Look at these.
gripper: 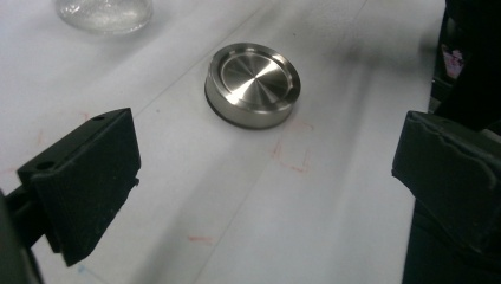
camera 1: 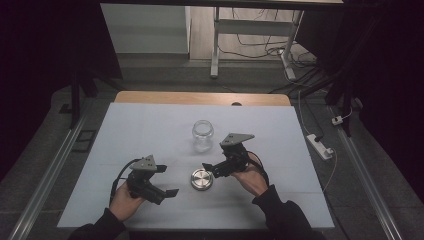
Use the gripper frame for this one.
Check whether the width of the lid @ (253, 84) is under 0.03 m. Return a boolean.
False
